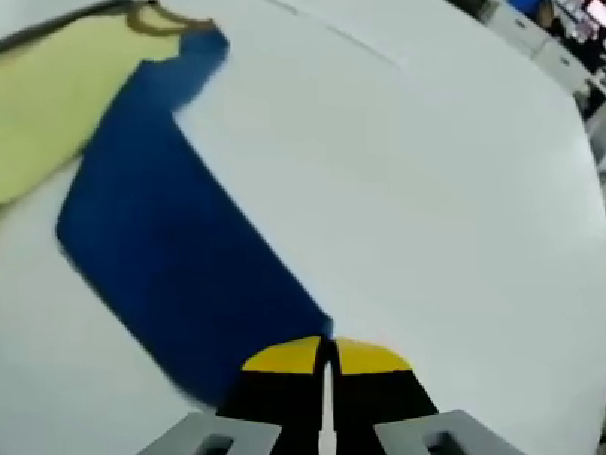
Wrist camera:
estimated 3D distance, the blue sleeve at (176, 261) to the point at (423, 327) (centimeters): 16.6
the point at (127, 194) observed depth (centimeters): 17.6
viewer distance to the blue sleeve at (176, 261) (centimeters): 16.6
